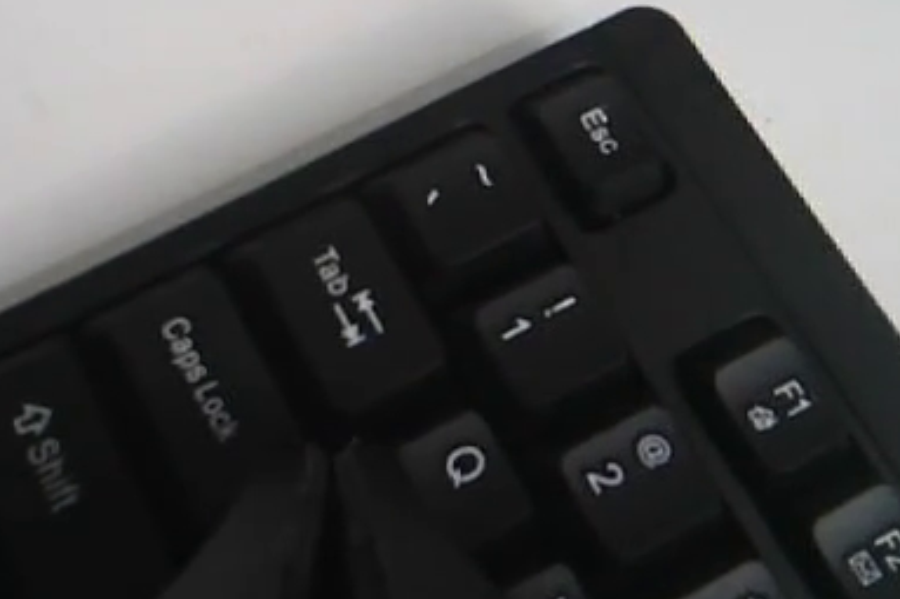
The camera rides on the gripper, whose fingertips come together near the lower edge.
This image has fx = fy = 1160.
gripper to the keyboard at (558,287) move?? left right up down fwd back Right 2.7 cm, then up 2.3 cm, then forward 2.5 cm.
